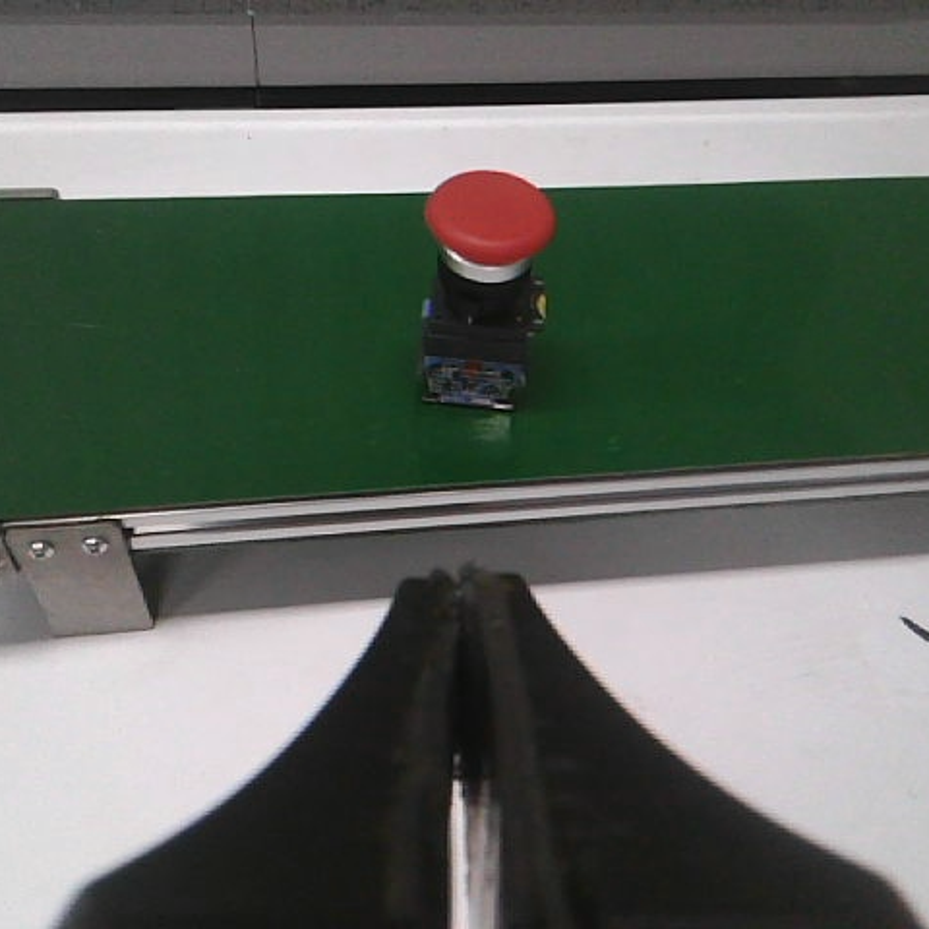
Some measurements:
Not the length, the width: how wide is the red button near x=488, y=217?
Best guess: 3.7 centimeters.

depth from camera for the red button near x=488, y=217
The red button near x=488, y=217 sits about 27.4 centimeters away.

